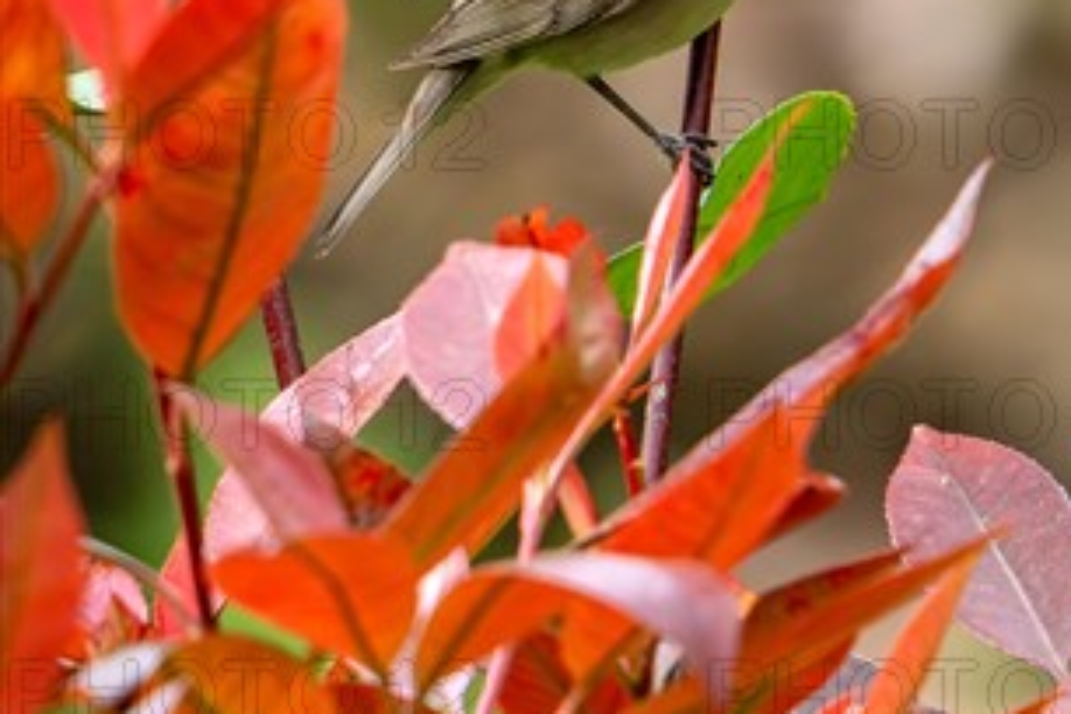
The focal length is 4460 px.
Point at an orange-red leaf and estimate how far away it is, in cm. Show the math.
Position in the image: (782, 425)
Edge pixels: (666, 551), (985, 169)
Span in the image = √((985 - 666)² + (551 - 169)²) = 498 px
Physical span ≈ 8.4 cm
Distance from the camera = focal length × physical span / span in the image = 4460 × 8.4 / 498 = 75.2 cm
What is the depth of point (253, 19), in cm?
74.0
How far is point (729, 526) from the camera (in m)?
0.75
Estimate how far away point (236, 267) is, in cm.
75.0
